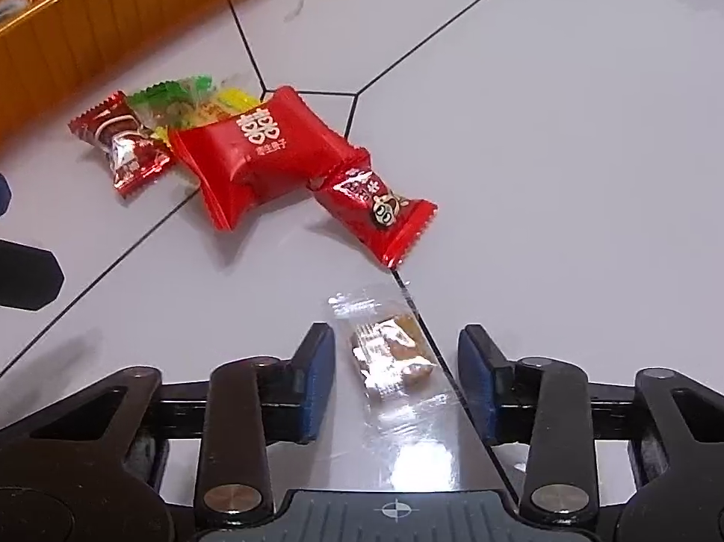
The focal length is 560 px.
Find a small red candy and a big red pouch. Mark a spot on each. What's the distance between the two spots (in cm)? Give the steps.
Small red candy: at (386, 221), depth ≈ 19.3 cm
Big red pouch: at (253, 157), depth ≈ 19.3 cm
Gap across the image ≈ 5.2 cm
Depth gap = 19.3 − 19.3 = 0.0 cm
Distance = √(gap across the image² + depth gap²) = √(5.2² + 0.0²) = 5.2 cm
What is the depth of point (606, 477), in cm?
14.1
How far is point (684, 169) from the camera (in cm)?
22.6
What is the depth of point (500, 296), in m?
0.188
